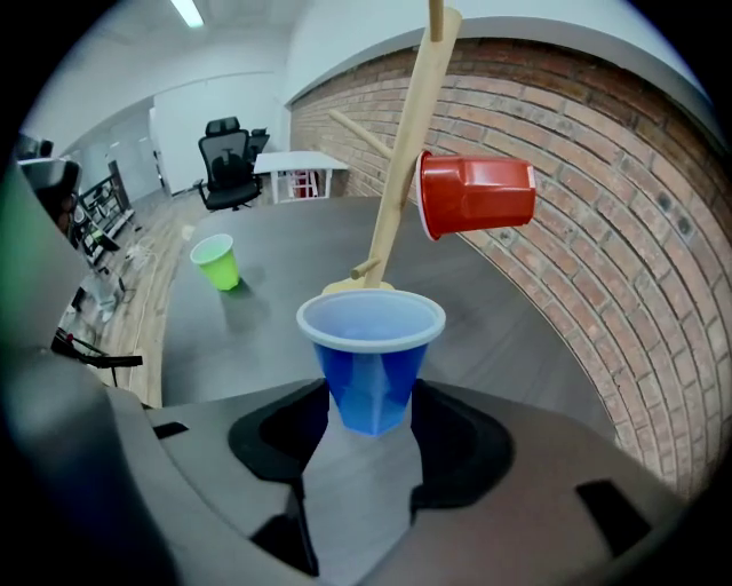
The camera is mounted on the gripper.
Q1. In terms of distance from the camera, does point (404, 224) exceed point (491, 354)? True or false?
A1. True

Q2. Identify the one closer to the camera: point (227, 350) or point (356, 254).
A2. Point (227, 350)

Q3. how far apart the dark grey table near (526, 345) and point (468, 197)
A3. ~0.389 metres

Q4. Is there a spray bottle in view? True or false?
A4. False

